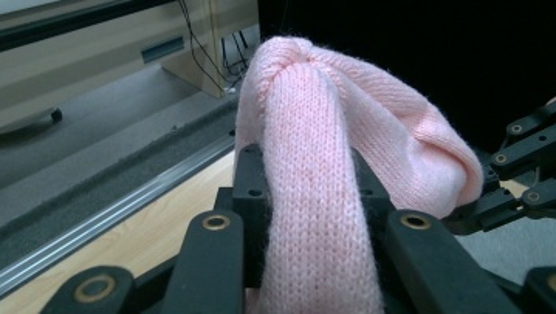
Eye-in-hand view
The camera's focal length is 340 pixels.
distance from camera to point [2, 67]?
Answer:
About 103.2 centimeters.
Give me the depth of point [96, 64].
Answer:
About 125.2 centimeters.
Tell which is farther away: point [233, 39] or the knit seen at [321, 197].
Answer:
Point [233, 39].
how far away is point [404, 192] from the camera in this shot
Answer:
About 14.4 centimeters.
depth from camera for point [384, 174]
Answer:
About 13.9 centimeters.
Point [99, 195] farther than point [6, 290] by?
Answer:
About 28.2 centimeters.
